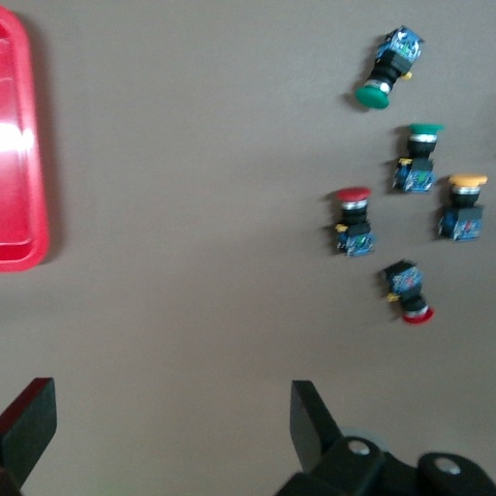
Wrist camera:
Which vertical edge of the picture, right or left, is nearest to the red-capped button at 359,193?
right
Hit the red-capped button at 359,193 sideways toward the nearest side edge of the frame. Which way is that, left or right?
right
